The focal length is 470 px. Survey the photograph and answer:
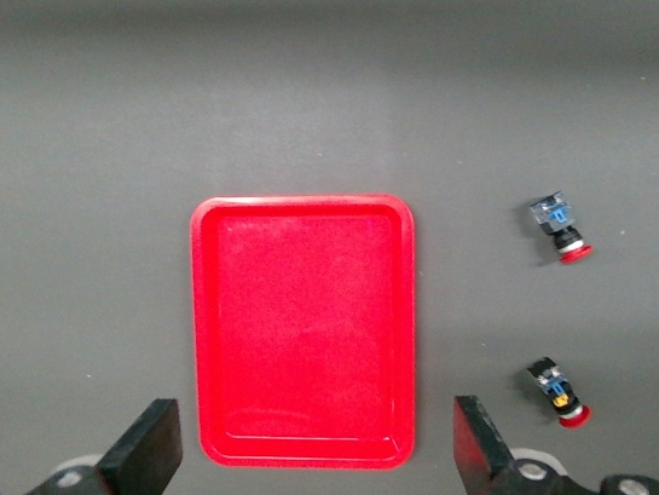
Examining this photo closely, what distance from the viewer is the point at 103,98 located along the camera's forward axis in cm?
59.5

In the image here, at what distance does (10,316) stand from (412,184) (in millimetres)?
550

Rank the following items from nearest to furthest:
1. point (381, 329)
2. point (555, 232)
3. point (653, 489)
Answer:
point (653, 489)
point (555, 232)
point (381, 329)

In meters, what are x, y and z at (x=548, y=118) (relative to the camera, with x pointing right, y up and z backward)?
(0.259, 0.153, -0.543)

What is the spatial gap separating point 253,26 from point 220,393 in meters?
0.456

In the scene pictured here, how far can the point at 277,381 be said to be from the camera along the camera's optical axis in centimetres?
59.4

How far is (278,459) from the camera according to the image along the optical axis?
0.582 meters

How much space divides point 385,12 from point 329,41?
0.074 meters

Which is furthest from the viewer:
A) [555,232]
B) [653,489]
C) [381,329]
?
[381,329]

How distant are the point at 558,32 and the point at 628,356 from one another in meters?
0.397

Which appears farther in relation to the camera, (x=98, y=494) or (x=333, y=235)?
(x=333, y=235)

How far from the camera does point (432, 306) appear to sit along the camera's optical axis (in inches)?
22.46

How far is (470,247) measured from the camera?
561 mm

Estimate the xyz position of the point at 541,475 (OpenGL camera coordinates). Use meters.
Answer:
(0.047, -0.050, -0.100)

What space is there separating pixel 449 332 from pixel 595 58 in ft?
1.201

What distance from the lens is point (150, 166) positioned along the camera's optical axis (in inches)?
23.41

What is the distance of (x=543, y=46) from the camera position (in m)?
0.538

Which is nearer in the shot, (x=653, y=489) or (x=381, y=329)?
(x=653, y=489)

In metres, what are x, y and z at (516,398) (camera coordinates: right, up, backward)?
(0.232, -0.188, -0.568)

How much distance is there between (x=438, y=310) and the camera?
570mm

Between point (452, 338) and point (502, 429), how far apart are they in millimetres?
131

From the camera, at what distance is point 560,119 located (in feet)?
1.776

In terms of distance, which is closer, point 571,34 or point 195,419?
point 571,34
